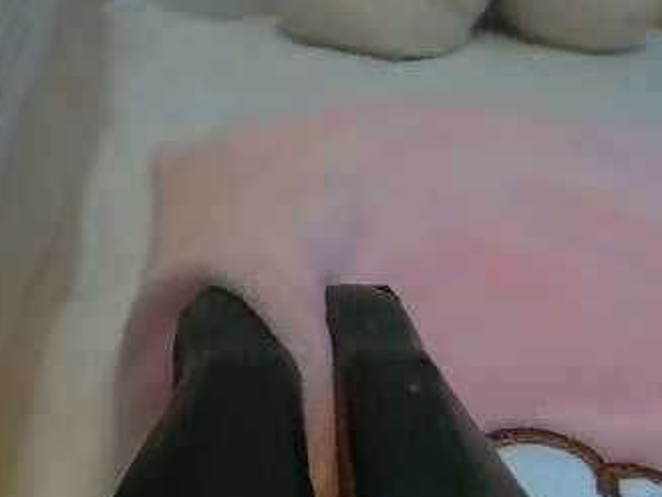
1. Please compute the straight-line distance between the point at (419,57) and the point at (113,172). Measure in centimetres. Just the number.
44.7
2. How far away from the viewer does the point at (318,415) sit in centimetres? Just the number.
7.8
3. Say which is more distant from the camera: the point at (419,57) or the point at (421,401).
point at (419,57)
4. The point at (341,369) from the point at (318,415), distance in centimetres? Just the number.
0.5
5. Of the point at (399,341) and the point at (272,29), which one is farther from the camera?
point at (272,29)
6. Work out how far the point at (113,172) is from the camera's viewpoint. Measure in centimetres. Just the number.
67.5
